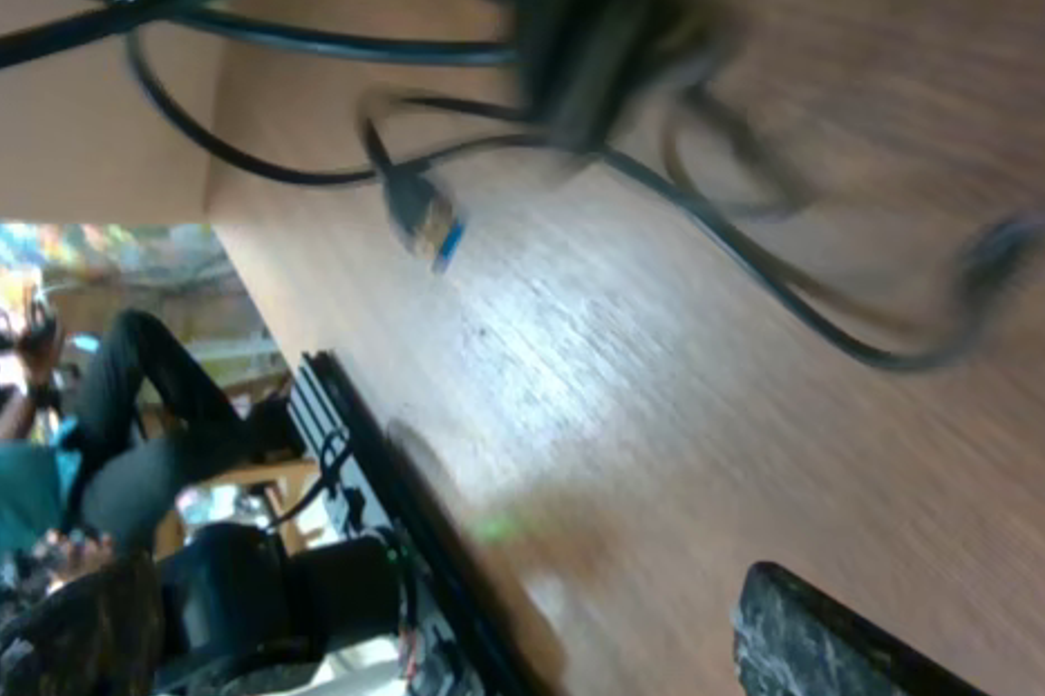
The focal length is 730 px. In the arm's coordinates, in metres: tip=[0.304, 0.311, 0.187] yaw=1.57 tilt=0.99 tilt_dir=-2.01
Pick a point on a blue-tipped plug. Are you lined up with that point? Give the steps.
Blue-tipped plug: pixel (432, 231)
Spot straight below the gripper: (1011, 433)
Gap right in the picture ~ -0.305 m
Gap up in the picture ~ 0.076 m
Picture right, in the arm's axes = (cos(yaw), sin(yaw)) = (cos(1.57), sin(1.57)) = (0.001, 1.000)
Picture up, in the arm's axes = (-sin(yaw), cos(yaw)) = (-1.000, 0.001)
Move = gap right * picture right + gap up * picture up = -0.305 * (0.001, 1.000) + 0.076 * (-1.000, 0.001) = (-0.076, -0.305) m
Goal = tip + move = (0.304, 0.311) + (-0.076, -0.305) = (0.228, 0.006) m
Distance to move = sqrt((-0.076)**2 + (-0.305)**2) = 0.314 m
Lined up (within 0.02 m)? 0.314 >= 0.02, so no
